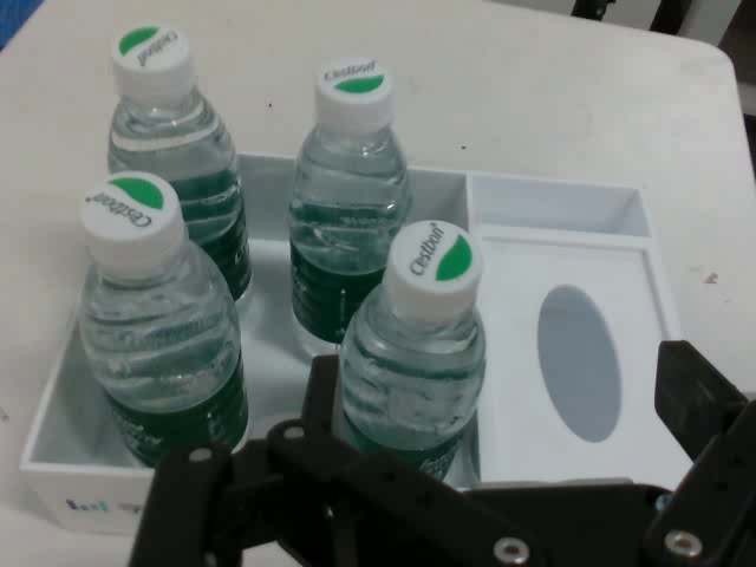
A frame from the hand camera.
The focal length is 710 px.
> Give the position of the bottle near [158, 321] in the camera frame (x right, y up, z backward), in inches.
(-3.1, -0.6, -10.2)
